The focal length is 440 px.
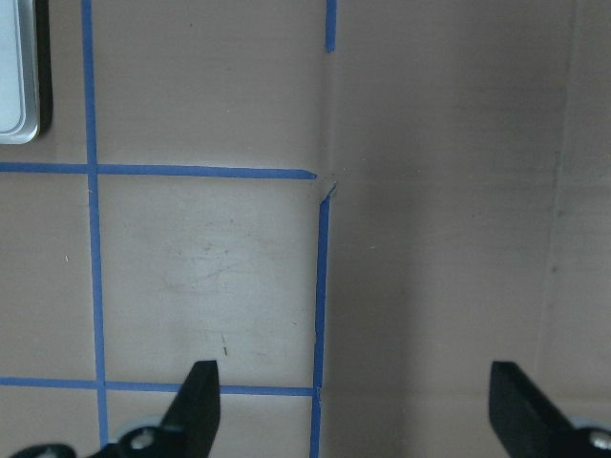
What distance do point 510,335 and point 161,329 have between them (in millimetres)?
375

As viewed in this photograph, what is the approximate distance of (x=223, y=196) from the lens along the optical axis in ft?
1.50

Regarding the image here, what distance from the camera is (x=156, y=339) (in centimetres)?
47.9

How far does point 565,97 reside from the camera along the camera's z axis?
0.44 m

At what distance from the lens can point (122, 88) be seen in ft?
1.45

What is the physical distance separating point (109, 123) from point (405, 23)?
0.31m

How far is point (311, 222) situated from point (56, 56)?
0.30 m

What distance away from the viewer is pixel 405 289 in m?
0.47

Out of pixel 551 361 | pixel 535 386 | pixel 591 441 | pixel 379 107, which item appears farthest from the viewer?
pixel 551 361

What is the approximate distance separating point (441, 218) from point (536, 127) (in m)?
0.13

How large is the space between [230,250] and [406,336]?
0.21 metres

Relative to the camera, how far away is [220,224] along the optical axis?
0.46 meters

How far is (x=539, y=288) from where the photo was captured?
1.540 ft

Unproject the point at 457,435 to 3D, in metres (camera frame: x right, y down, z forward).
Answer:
(0.167, 0.228, 0.492)

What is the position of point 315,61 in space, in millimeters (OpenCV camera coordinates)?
(7, -168, 439)

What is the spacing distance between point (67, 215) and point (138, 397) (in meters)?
0.21

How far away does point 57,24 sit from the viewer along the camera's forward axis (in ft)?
1.42

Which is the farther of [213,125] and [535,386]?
[213,125]

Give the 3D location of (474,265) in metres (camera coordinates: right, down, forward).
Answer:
(0.176, 0.037, 0.466)

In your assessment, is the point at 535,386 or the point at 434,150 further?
the point at 434,150

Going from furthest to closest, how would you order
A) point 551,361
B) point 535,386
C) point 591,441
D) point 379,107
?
point 551,361
point 379,107
point 535,386
point 591,441

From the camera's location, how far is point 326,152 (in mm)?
451

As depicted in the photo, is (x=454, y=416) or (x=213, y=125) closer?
(x=213, y=125)
